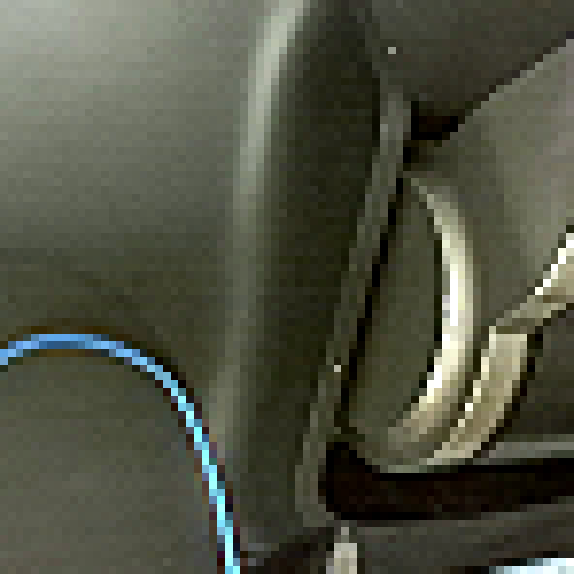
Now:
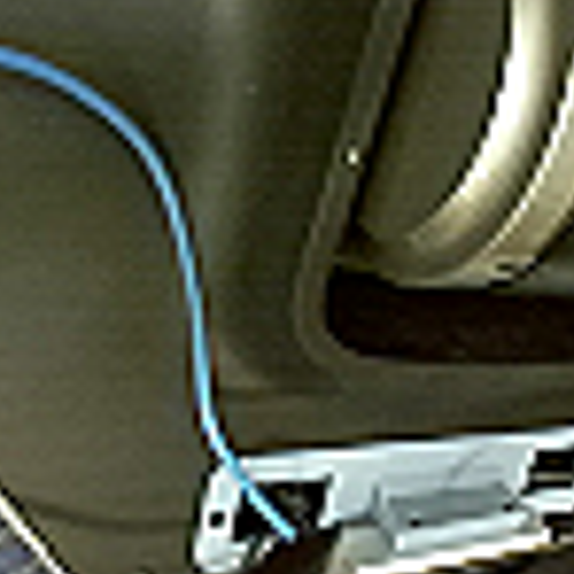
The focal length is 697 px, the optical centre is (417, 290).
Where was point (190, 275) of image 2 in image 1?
[212, 474]
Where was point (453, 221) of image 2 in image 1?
[417, 426]
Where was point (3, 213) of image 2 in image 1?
[66, 442]
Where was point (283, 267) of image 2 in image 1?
[285, 458]
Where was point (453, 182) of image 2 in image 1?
[414, 398]
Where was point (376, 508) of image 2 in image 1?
out of view
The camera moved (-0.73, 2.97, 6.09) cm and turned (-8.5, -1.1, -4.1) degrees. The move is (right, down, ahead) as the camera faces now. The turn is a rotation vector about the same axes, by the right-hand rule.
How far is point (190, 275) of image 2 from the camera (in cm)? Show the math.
Same point in image 1: (212, 474)
Lens distortion: small
With the camera's turn undone = (212, 474) rotated by (8.5, 1.1, 4.1) degrees = (223, 352)
Disparity in y = 352 - 275 = 77 px
Pixels from centre = 352 - 290 = 62 px
Depth = (focal length × move down - pixels from centre × move ahead) / disparity = (697 × 2.97 - 62 × 6.09) / 77 = (2070.09 - 377.58) / 77 = 1692.51 / 77 = 22.0 cm
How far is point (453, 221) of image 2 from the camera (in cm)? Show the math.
Same point in image 1: (417, 426)
Lens distortion: small
With the camera's turn undone = (417, 426) rotated by (8.5, 1.1, 4.1) degrees = (424, 321)
Disparity in y = 321 - 221 = 100 px
Pixels from centre = 321 - 290 = 31 px
Depth = (focal length × move down - pixels from centre × move ahead) / disparity = (697 × 2.97 - 31 × 6.09) / 100 = (2070.09 - 188.79) / 100 = 1881.3 / 100 = 18.8 cm
